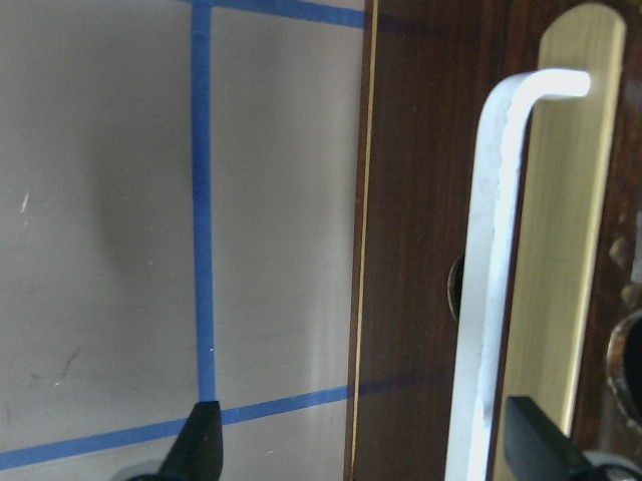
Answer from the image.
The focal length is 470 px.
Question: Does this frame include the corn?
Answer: No.

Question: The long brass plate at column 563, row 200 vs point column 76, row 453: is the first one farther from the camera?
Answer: No.

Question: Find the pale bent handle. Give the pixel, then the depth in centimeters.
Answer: column 498, row 252, 14.3cm

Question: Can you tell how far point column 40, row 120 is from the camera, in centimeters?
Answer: 22.1cm.

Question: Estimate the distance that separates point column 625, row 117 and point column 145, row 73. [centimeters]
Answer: 21.1cm.

